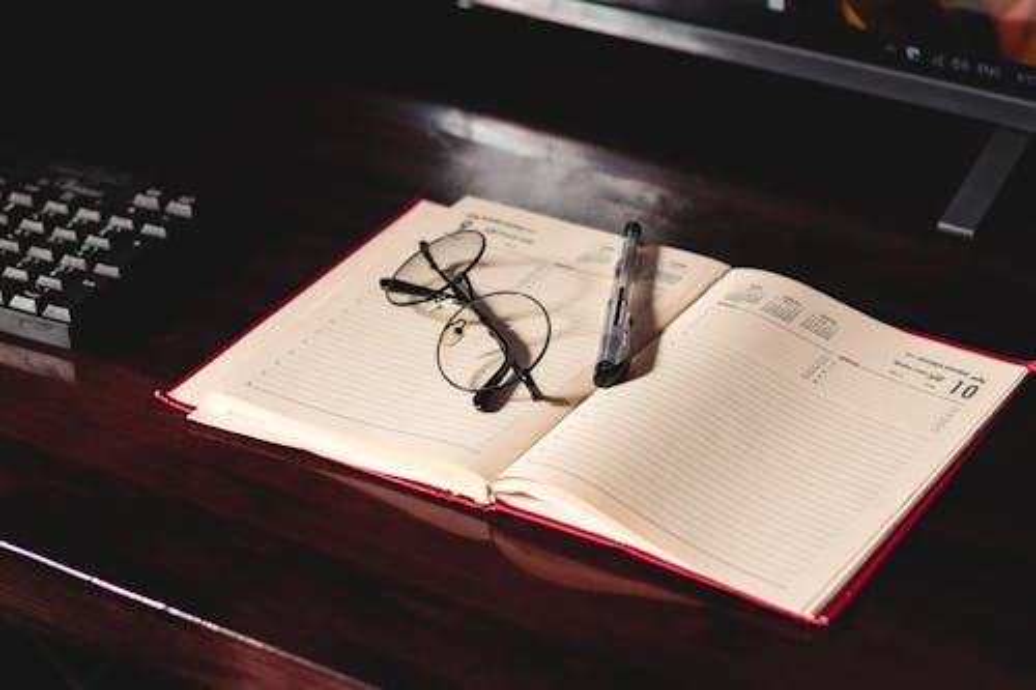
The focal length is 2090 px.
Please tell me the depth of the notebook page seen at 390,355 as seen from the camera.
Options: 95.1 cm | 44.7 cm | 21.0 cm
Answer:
95.1 cm
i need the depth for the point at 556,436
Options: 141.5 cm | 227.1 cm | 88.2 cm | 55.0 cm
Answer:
88.2 cm
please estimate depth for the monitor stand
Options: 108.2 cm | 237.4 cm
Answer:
108.2 cm
